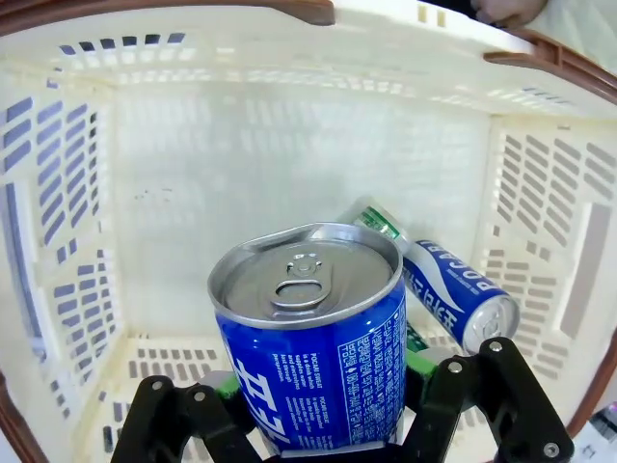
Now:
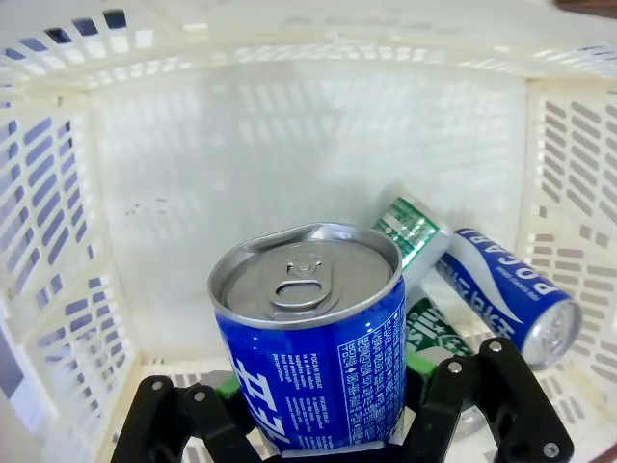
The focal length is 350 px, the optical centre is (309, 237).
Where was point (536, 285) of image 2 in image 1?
[478, 284]
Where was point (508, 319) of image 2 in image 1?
[452, 310]
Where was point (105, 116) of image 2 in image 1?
[128, 111]
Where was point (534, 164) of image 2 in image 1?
[491, 188]
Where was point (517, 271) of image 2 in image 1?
[463, 273]
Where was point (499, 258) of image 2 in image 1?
[450, 263]
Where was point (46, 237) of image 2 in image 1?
[72, 204]
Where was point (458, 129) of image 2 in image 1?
[425, 154]
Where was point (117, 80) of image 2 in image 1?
[143, 81]
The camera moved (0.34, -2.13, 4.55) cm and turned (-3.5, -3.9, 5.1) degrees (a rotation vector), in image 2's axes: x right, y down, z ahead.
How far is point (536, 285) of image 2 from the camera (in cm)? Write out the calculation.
In image 1: (478, 284)
Lens distortion: too large to triangulate
Depth by eye ~ 18.0 cm
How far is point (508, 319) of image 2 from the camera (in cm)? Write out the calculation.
In image 1: (452, 310)
Lens distortion: too large to triangulate
Depth by eye ~ 18.3 cm
